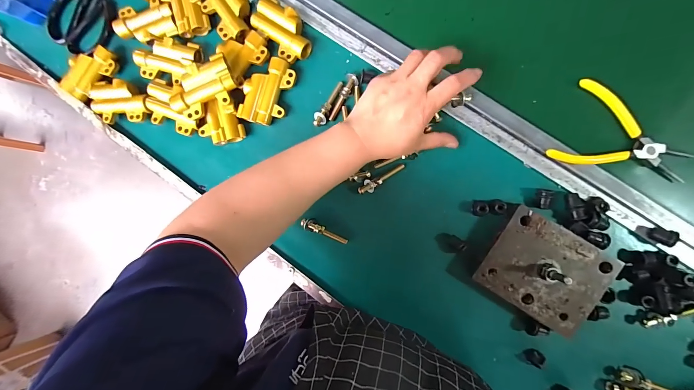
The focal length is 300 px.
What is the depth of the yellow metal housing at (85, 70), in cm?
42.0
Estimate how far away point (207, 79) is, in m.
0.356
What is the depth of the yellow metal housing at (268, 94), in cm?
38.5
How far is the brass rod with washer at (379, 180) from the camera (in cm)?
36.5
